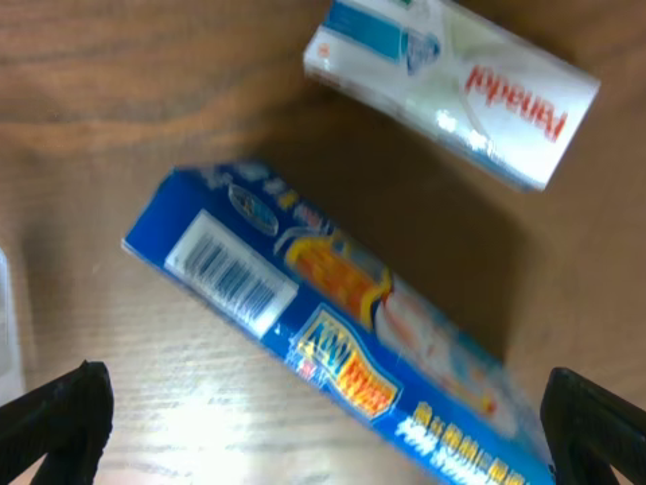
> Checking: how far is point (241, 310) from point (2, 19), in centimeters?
Somewhere around 20.3 cm.
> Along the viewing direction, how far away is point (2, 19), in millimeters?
Somewhere near 209 mm.
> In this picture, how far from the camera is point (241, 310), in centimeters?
Looks like 12.0 cm.
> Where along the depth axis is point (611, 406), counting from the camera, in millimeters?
The depth is 75 mm.
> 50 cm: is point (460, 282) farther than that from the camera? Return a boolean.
False
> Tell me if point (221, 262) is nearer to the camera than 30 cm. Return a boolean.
True
